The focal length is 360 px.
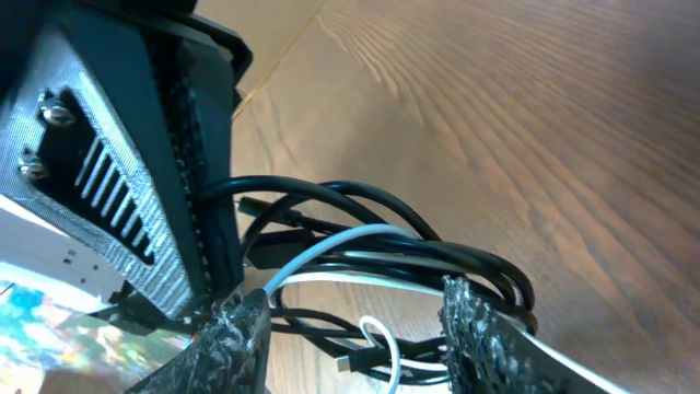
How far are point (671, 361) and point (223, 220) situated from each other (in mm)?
234

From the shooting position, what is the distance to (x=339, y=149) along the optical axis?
50.6 centimetres

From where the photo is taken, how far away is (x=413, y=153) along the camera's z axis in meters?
0.39

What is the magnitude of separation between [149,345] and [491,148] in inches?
19.69

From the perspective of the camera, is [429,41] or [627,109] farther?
[429,41]

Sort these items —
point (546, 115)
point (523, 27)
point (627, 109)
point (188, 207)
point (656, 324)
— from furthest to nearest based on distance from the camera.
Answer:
point (523, 27) > point (546, 115) > point (627, 109) > point (656, 324) > point (188, 207)

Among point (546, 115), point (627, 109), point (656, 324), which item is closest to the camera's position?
point (656, 324)

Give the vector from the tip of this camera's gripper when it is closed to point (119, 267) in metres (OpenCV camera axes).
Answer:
(-0.063, -0.015, 0.003)

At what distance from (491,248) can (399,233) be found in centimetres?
18.3

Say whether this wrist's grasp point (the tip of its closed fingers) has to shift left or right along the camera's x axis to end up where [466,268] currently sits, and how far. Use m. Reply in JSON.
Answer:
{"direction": "right", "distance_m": 0.043}

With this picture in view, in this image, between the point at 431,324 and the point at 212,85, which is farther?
the point at 431,324

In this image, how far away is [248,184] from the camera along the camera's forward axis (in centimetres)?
10.3

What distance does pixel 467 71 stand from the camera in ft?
1.27

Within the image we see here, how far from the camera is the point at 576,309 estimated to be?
0.728ft

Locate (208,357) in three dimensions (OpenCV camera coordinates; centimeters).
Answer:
(-2.5, 3.0, 6.5)

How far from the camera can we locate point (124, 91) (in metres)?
0.09

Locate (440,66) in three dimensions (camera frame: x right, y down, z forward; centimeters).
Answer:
(11.2, -15.5, 42.4)

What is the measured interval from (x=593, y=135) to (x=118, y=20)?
295 mm

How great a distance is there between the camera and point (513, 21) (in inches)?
14.53

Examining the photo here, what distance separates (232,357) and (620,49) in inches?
13.55

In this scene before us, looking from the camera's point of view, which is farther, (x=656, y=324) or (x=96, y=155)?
(x=656, y=324)

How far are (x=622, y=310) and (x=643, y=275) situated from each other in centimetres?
2.4

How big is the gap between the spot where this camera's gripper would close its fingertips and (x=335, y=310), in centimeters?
29.3

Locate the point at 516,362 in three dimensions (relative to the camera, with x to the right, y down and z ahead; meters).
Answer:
(0.029, 0.029, 0.061)

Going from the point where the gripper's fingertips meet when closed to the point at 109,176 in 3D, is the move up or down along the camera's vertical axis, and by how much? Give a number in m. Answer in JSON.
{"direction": "up", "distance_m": 0.040}

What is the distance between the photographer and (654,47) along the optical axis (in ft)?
0.84

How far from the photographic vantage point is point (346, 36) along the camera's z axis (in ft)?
2.17
